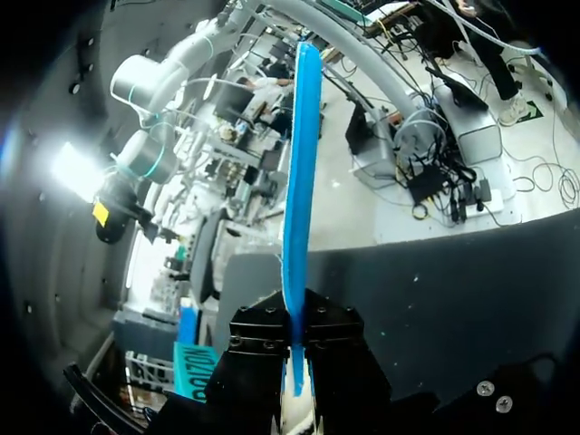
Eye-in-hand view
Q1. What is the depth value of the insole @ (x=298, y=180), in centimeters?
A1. approximately 6.9 cm

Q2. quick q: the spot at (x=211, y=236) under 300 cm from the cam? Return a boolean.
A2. true

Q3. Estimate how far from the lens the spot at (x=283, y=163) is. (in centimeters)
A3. approximately 190.3 cm

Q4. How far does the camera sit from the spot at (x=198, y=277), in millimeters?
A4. approximately 1325 mm

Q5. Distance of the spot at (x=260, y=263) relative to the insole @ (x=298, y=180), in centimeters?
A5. approximately 41.6 cm

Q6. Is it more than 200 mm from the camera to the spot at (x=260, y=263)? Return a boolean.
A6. true

